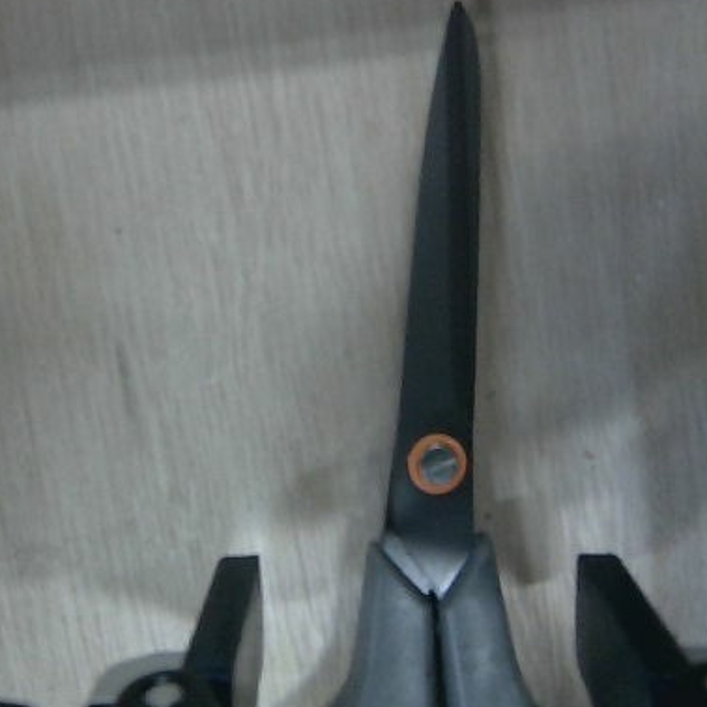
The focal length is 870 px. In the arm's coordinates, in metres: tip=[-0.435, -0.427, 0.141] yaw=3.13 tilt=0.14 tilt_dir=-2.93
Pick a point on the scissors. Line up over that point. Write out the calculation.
Scissors: pixel (444, 307)
Going straight down, the gripper lands at: (418, 599)
Gap right in the image ≈ 0.000 m
Gap up in the image ≈ 0.057 m
Image right, in the arm's axes = (cos(yaw), sin(yaw)) = (cos(3.13), sin(3.13)) = (-1.000, 0.012)
Image up, in the arm's axes = (-sin(yaw), cos(yaw)) = (-0.012, -1.000)
Move = gap right × image right + gap up × image up = 0.000 × (-1.000, 0.012) + 0.057 × (-0.012, -1.000) = (-0.001, -0.057) m
New position = tip + move = (-0.435, -0.427) + (-0.001, -0.057) = (-0.436, -0.484) m
Distance to move = √((-0.001)² + (-0.057)²) = 0.057 m
Already lined up (within 0.02 m)? 0.057 ≥ 0.02, so no
